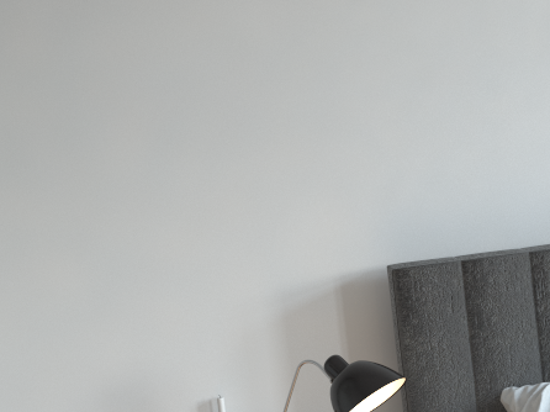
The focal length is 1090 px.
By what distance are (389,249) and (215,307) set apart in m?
0.45

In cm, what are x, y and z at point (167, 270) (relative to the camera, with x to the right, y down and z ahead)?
(-26, 16, 271)

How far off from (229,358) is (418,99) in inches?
31.3

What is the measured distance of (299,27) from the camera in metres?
2.69

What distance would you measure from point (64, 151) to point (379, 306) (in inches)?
33.5

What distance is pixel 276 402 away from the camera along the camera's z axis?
2.74 m

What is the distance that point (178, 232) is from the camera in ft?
8.89

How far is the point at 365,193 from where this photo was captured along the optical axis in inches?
107

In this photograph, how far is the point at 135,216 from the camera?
8.87 feet

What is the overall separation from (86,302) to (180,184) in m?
0.36

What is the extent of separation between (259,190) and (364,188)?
259 millimetres

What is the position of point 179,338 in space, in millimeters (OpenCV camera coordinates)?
(-231, 325, 2721)

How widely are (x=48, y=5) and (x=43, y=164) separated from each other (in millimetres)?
377

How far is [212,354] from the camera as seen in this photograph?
107 inches

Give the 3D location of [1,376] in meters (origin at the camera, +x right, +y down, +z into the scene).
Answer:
(-0.65, 0.41, 2.71)

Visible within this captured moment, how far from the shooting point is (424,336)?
257cm

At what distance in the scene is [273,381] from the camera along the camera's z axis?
2.73 metres

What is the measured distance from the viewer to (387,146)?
271 centimetres
